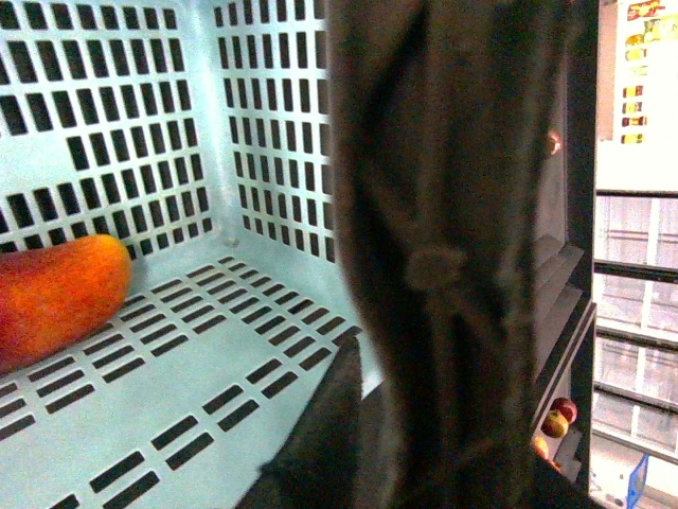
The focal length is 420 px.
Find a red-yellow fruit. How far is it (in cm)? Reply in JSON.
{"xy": [61, 291], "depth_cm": 23.7}
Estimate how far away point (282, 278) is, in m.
0.327
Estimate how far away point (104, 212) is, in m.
0.279
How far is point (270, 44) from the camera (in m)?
0.264
